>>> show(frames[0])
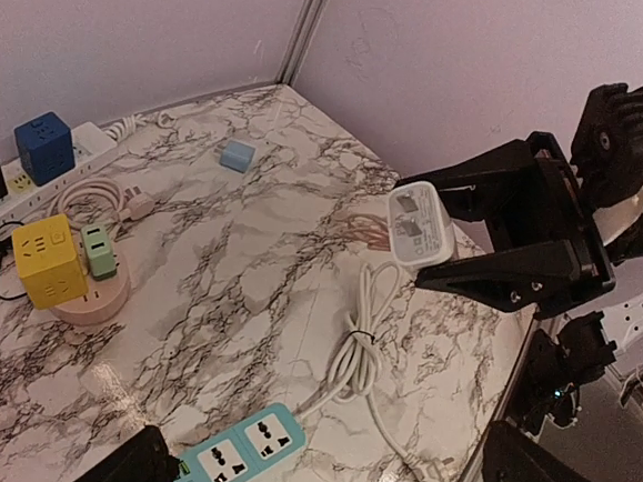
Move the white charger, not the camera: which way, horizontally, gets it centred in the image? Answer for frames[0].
Left.
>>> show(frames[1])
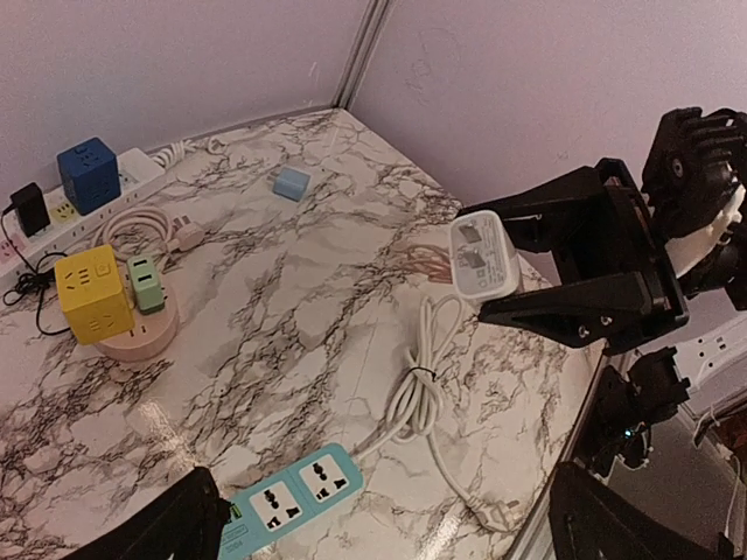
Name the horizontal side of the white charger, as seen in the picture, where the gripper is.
Left.
